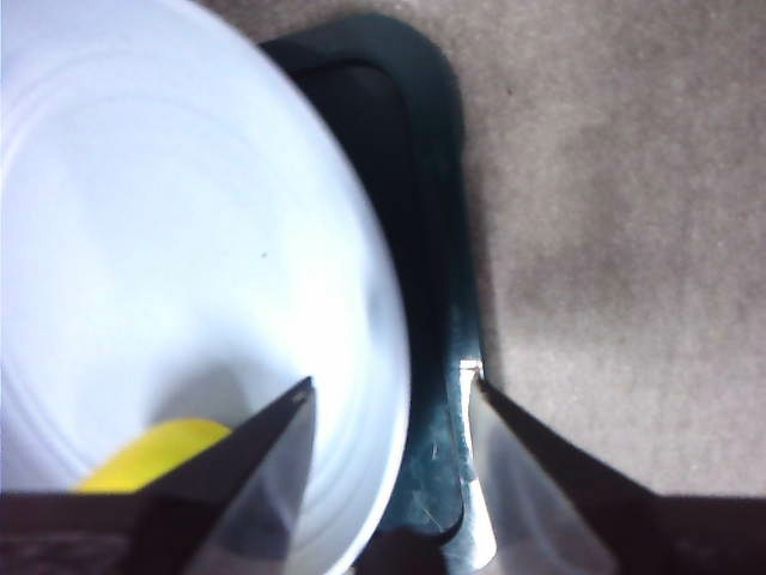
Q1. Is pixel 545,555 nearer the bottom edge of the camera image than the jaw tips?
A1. Yes

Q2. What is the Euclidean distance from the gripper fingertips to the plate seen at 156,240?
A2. About 10 cm

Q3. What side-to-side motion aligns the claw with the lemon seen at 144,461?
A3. Left by 7 cm

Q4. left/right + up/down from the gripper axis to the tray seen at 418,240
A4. Right by 1 cm, then up by 3 cm

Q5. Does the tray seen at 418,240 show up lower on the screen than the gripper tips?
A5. No

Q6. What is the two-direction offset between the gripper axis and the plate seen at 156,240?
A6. Left by 8 cm, then up by 2 cm

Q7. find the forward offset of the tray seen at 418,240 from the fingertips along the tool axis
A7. About 4 cm

